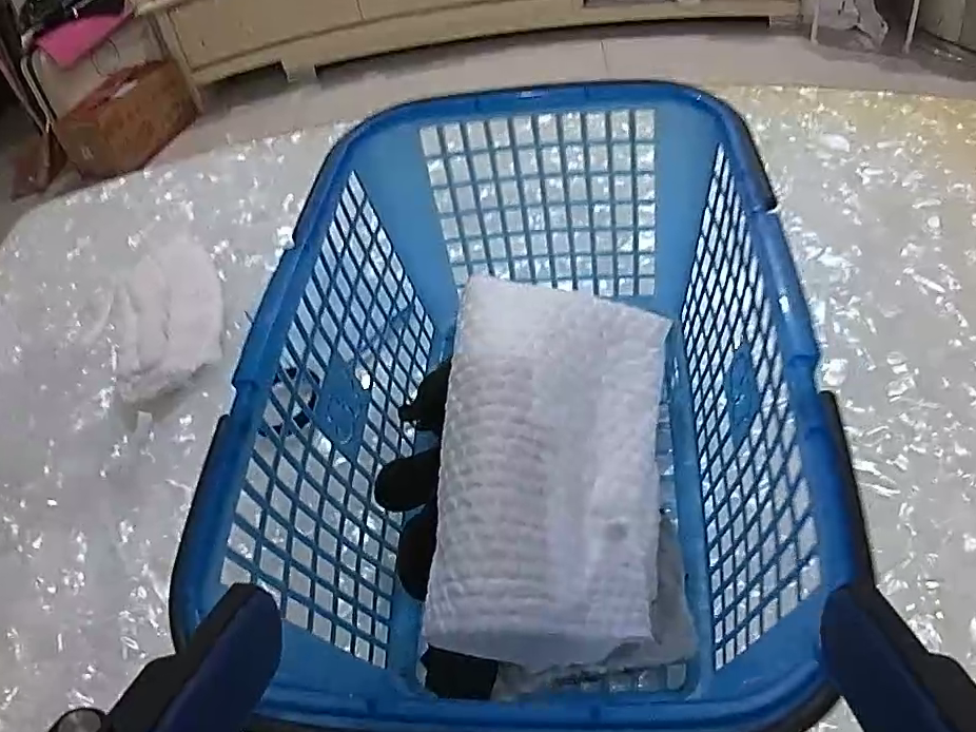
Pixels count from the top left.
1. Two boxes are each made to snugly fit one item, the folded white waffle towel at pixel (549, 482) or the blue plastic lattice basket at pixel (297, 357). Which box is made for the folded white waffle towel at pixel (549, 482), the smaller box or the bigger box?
the smaller box
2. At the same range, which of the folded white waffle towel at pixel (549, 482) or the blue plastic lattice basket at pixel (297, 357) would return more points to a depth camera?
the blue plastic lattice basket
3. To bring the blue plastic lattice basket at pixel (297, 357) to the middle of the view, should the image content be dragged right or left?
right
